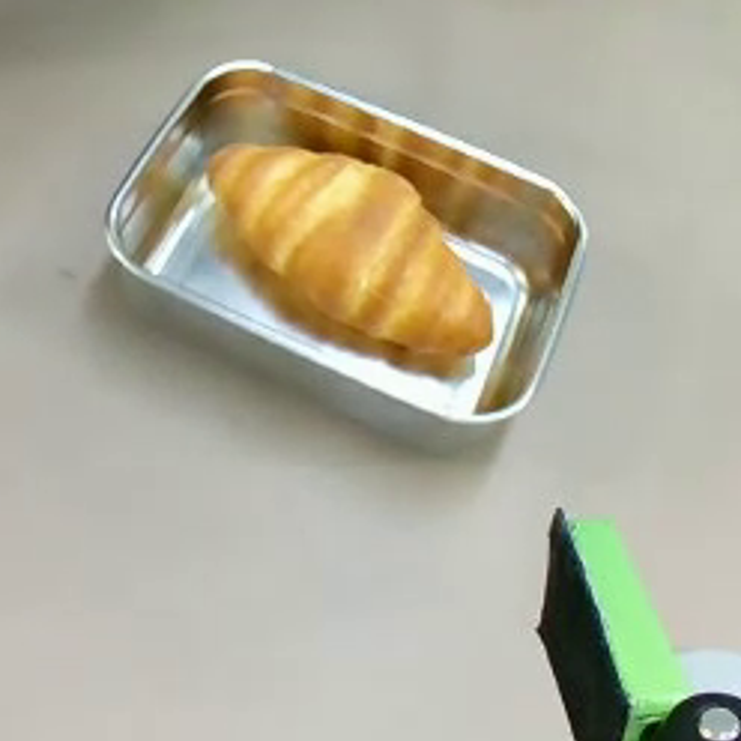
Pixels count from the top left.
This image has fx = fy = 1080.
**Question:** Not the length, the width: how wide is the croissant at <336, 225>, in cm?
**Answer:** Looks like 7.0 cm.

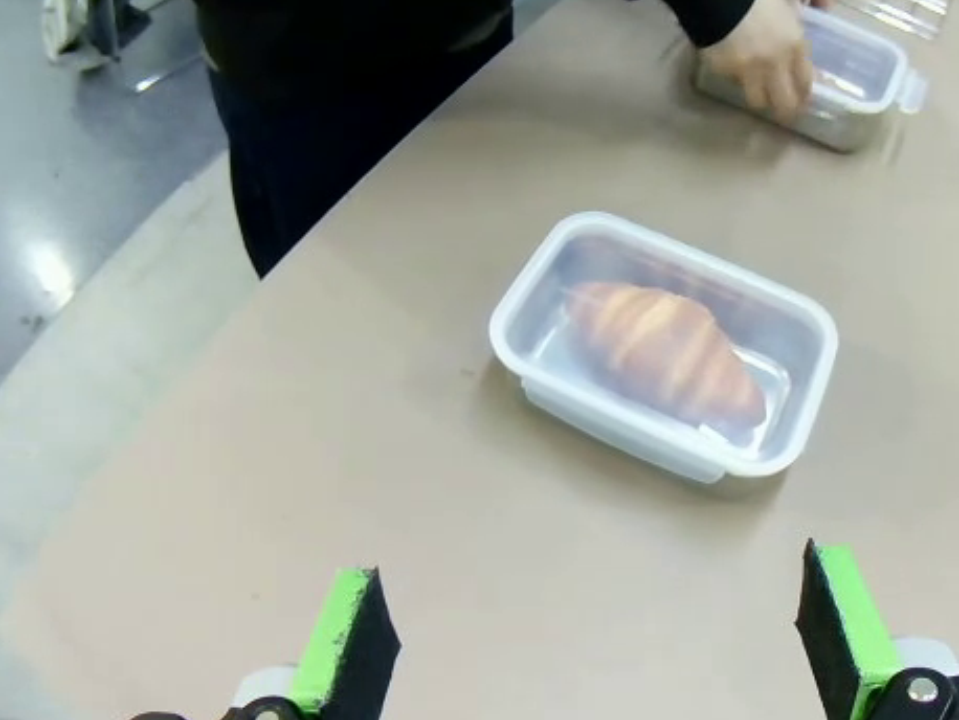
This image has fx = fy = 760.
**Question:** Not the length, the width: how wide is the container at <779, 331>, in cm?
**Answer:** Looks like 13.3 cm.

